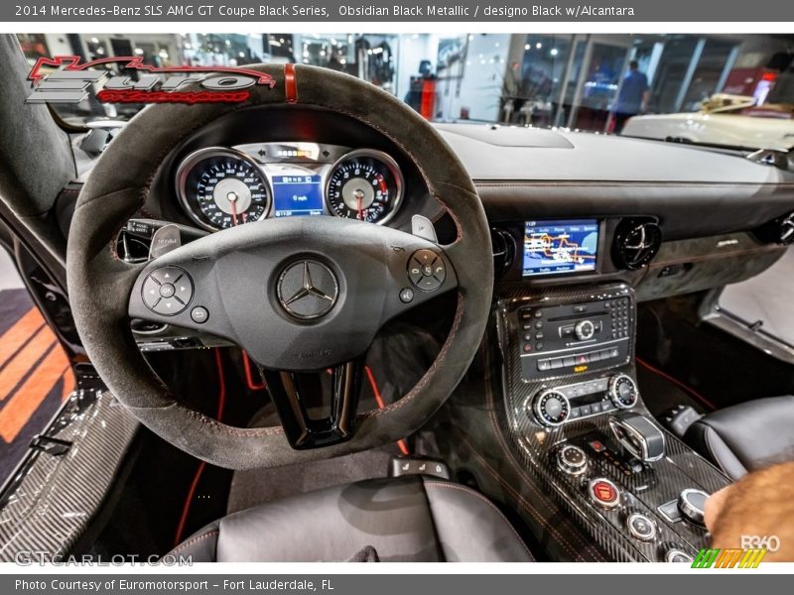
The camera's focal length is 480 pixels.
### Does a 20cm opening suffice to grasp the steering wheel located at (278,285) across its width? Return JSON.
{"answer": false}

### From where this photo was taken, how far away is the gear shift lever? Report lengths in centimeters. Return JSON.
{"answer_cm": 60.7}

